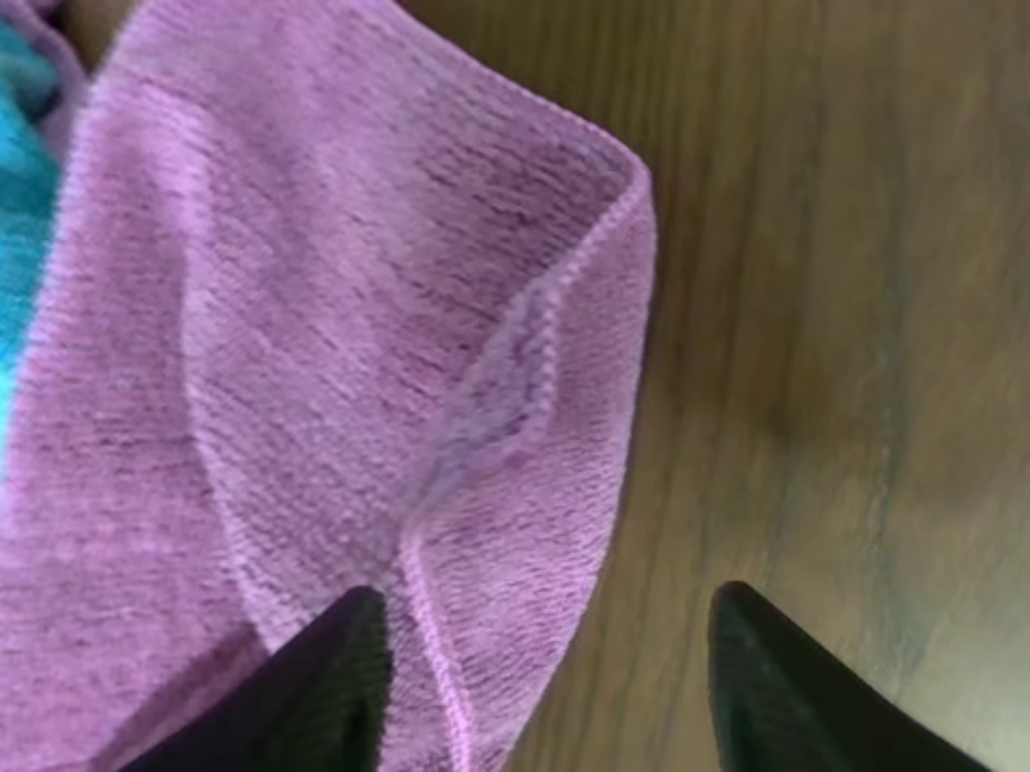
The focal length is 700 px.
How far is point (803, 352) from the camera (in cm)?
12.1
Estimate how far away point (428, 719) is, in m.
0.141
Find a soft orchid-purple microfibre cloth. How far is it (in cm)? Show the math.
Position in the image: (320, 419)
Endpoints: (23, 357), (624, 473)
Apparent size = sqrt((624 - 23)^2 + (473 - 357)^2) = 612 px
Real size ≈ 13.0 cm
Distance from the camera = focal length * real size / apparent size = 700 * 13.0 / 612 = 14.9 cm
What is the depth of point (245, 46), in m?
0.153
